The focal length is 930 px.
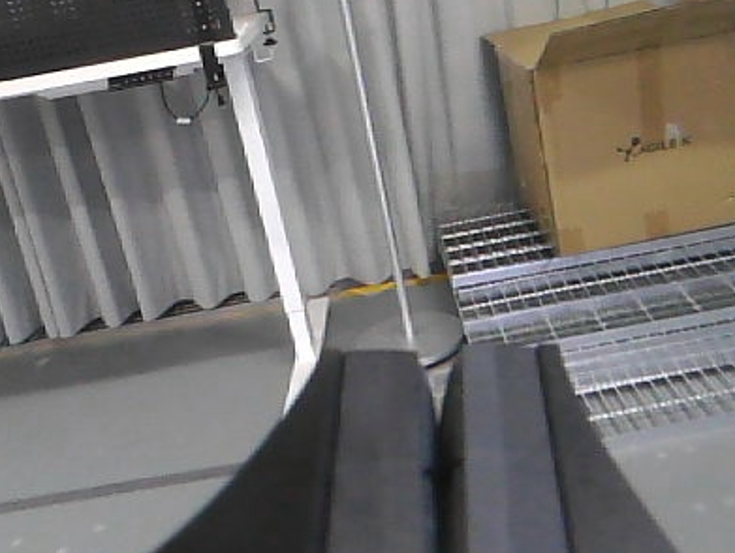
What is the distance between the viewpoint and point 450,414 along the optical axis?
10.8cm

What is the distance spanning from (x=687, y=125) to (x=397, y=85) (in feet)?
2.81

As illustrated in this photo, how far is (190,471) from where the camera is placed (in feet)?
6.62

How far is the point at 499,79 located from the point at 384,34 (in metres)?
0.39

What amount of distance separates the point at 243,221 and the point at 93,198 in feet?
1.35

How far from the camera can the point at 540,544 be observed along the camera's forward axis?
0.283 feet

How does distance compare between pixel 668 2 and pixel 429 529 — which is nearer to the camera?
pixel 429 529

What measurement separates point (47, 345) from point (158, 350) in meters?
0.38

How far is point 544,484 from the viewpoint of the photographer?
0.09 metres

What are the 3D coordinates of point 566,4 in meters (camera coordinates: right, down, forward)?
(0.564, -0.768, 2.545)

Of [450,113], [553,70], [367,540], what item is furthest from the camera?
[450,113]

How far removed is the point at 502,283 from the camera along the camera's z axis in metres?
2.11

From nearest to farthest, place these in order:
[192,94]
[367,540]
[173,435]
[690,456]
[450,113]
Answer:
[367,540] < [690,456] < [173,435] < [192,94] < [450,113]

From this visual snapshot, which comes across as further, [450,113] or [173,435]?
[450,113]

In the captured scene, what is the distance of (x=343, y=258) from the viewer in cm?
272.2

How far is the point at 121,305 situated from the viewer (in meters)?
2.74

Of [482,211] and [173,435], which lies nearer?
[173,435]

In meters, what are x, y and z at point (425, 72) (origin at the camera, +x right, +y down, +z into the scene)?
(0.163, -0.574, 2.576)

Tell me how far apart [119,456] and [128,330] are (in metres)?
0.68

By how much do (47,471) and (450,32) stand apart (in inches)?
58.83

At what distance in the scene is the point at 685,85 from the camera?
1964 mm

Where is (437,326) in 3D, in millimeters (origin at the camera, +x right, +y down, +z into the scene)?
(175, 124, 2341)

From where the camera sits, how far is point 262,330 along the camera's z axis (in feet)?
8.52
